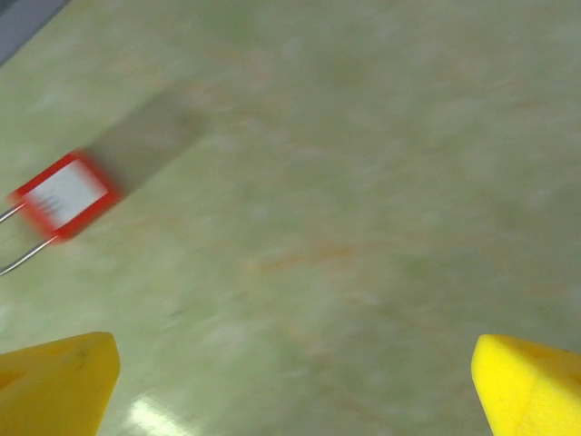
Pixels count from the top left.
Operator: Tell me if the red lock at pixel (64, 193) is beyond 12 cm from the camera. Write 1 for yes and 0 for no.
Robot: 1
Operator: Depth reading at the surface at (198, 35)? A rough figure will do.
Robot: About 26 cm from the camera.
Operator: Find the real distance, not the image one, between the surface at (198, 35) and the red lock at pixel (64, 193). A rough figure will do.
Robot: 14 cm
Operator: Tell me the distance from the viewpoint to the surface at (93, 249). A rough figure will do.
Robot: 23 cm from the camera.
